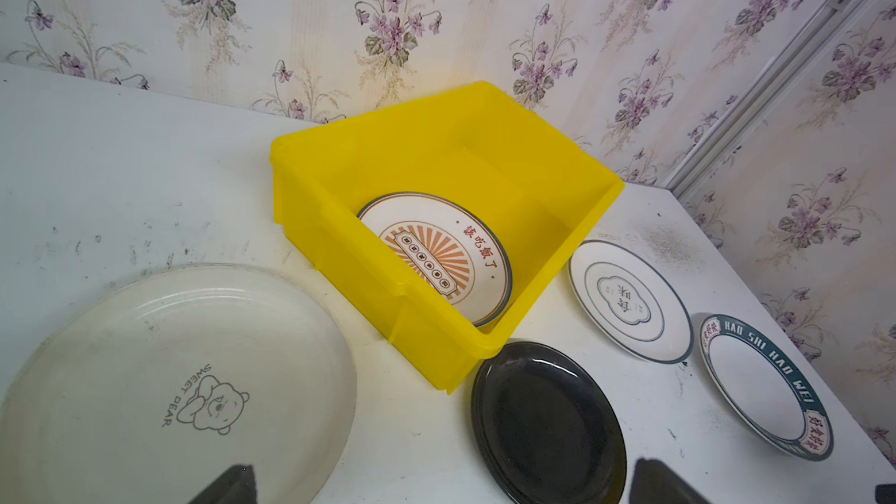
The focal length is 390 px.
Q1. I need the width of the yellow plastic bin at (460,145). Tell me briefly.
A1. Roughly 9.6 in.

Q2. For my depth test, please say which of the cream bear plate at (199,374) and the black plate at (548,434) is the farther object. Answer in a sentence.
A2. It's the black plate.

Q3. What is the true 3D distance from the green-rimmed plate at (762,381) to the black plate at (548,434)? Answer in a sentence.
A3. I'd say 14.2 in.

